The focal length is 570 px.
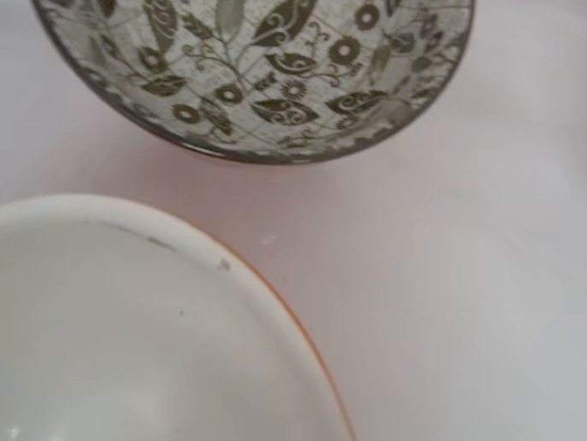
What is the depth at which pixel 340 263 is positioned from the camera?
189 millimetres

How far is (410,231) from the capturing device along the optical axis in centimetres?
19.5

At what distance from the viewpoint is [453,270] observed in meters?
0.193

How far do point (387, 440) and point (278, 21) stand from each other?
0.437 ft

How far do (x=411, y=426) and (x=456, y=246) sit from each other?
0.188 ft

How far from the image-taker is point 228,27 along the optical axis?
0.640 feet

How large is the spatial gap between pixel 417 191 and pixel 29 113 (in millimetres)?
128

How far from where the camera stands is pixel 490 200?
201 mm

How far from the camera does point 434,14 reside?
0.543 feet

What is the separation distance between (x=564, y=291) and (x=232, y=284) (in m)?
0.144

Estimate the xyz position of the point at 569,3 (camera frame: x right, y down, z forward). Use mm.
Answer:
(120, -88, 231)

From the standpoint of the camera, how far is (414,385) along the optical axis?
182 millimetres

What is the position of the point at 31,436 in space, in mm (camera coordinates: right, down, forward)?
(-53, 41, 128)

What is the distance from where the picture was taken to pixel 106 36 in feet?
0.552

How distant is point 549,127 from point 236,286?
0.162 meters

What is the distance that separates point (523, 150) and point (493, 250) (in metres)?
0.040

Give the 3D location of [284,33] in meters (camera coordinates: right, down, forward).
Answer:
(-0.002, -0.061, 0.197)

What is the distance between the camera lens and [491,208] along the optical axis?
201 millimetres
